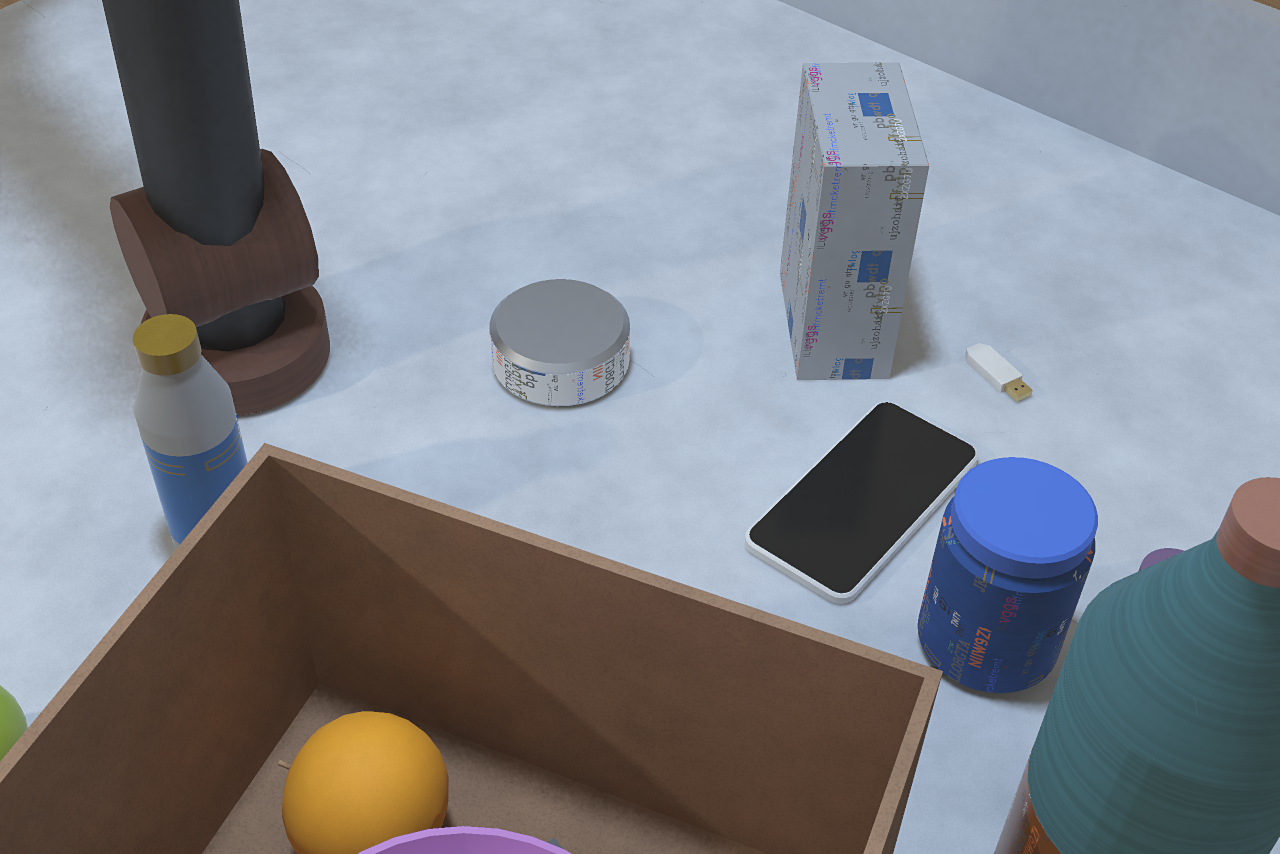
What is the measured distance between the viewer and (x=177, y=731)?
2.134 feet

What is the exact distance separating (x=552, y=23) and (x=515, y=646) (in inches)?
27.22

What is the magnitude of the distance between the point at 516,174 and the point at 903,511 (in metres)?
0.397

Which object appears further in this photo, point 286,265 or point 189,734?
point 286,265

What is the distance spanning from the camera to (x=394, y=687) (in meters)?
0.746

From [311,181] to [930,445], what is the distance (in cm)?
47.5

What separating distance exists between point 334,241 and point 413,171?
0.092 metres

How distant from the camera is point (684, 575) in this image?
83.1 centimetres

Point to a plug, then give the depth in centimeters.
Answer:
[997,371], 93.9 centimeters

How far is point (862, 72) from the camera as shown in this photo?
0.892 meters

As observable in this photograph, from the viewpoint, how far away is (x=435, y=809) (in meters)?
0.672

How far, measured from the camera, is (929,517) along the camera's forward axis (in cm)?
86.5

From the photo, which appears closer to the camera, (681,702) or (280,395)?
(681,702)

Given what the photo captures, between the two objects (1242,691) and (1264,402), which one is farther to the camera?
(1264,402)

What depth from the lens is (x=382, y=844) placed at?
58.3cm

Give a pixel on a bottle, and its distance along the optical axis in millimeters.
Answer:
[184, 422], 753 millimeters

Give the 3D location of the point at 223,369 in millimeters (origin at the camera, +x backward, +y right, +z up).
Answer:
(-887, -241, 33)

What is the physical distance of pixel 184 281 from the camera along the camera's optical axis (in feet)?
2.746

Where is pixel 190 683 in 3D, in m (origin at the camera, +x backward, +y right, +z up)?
(-0.649, -0.190, -0.109)
